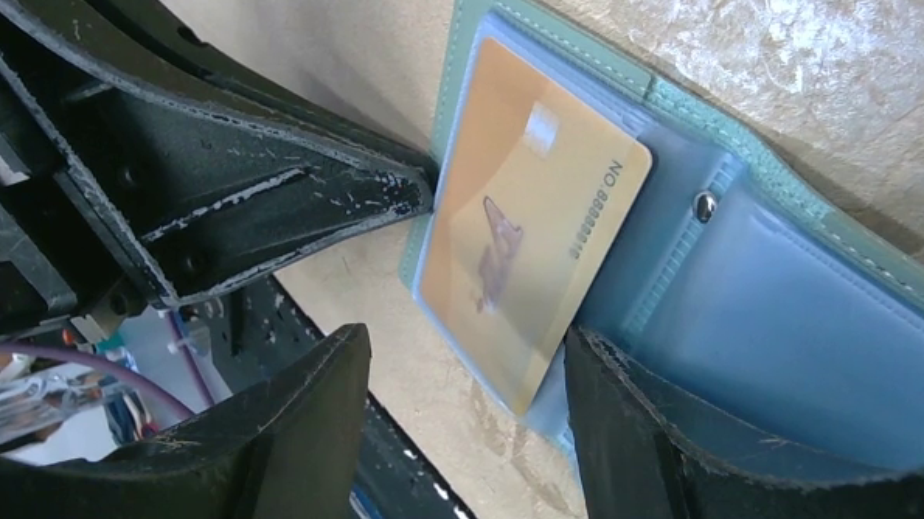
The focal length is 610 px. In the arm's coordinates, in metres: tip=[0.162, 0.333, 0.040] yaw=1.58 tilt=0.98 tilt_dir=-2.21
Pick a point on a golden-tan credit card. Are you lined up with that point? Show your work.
Golden-tan credit card: pixel (534, 226)
Going straight down, the gripper lands at: (517, 316)
Offset right in the image ~ 0.006 m
Offset up in the image ~ 0.027 m
Image right, in the arm's axes = (cos(yaw), sin(yaw)) = (cos(1.58), sin(1.58)) = (-0.009, 1.000)
Image up, in the arm's axes = (-sin(yaw), cos(yaw)) = (-1.000, -0.009)
Move = offset right * image right + offset up * image up = 0.006 * (-0.009, 1.000) + 0.027 * (-1.000, -0.009) = (-0.027, 0.006) m
Target = tip + move = (0.162, 0.333) + (-0.027, 0.006) = (0.135, 0.339) m
Length of the move = sqrt((-0.027)**2 + 0.006**2) = 0.028 m
Lined up (within 0.02 m)? 0.028 >= 0.02, so no
